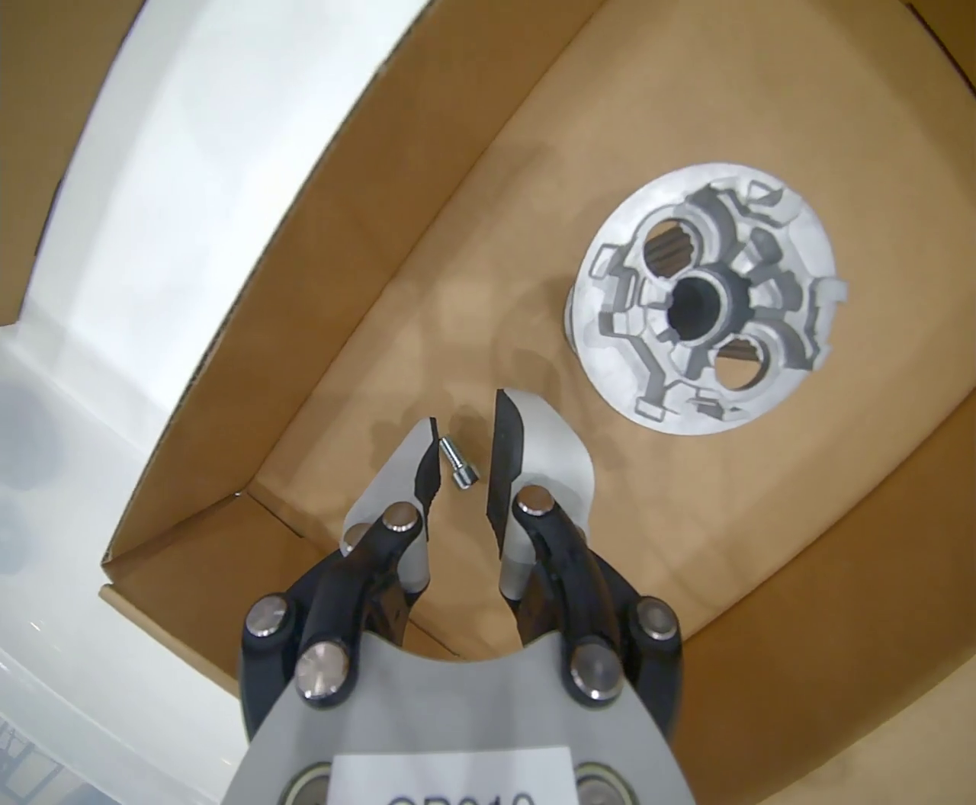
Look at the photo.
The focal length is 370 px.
<question>closest to cam between the round cast metal disc seen at (703, 296) and the small silver bolt seen at (457, 464)?</question>
<answer>the round cast metal disc</answer>
<question>How much jaw opening does the round cast metal disc seen at (703, 296) require?</question>
<answer>2.3 in</answer>
